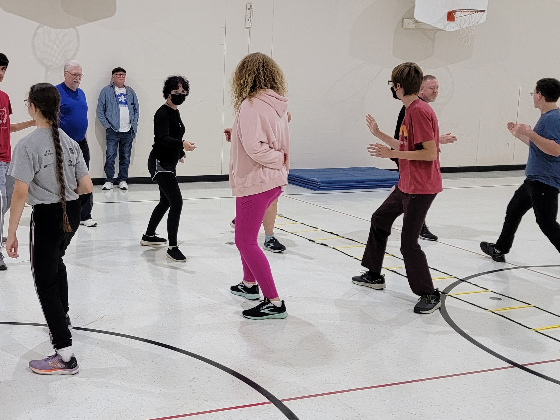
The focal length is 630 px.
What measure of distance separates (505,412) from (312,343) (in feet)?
4.12

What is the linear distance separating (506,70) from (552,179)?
8.82 m

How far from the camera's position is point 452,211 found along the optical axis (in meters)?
8.74

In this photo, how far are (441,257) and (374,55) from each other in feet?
21.9

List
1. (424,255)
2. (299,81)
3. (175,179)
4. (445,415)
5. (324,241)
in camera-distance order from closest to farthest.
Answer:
(445,415), (424,255), (175,179), (324,241), (299,81)

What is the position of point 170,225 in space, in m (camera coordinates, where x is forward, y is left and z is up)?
(5.72, 0.99, -0.14)

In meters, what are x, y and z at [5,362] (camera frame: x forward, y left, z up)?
(3.52, 1.52, -0.85)

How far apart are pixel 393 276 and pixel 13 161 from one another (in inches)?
134

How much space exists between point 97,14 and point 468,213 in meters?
6.22

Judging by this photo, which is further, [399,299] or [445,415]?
[399,299]

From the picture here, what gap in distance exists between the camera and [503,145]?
538 inches

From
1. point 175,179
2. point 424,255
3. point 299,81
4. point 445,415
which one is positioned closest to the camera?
point 445,415

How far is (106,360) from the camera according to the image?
3603mm

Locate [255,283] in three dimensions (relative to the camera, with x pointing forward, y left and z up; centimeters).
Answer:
(474, 18, -55)

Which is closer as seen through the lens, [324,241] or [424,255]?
[424,255]

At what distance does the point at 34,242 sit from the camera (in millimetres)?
3303

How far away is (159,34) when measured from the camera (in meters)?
10.1

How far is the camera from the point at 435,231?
738 centimetres

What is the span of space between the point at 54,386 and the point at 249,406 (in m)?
1.02

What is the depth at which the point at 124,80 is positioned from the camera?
9.83m

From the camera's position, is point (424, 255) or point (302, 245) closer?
point (424, 255)

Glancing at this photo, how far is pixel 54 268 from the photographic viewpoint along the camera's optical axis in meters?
3.34

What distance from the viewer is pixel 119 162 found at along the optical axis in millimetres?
10196
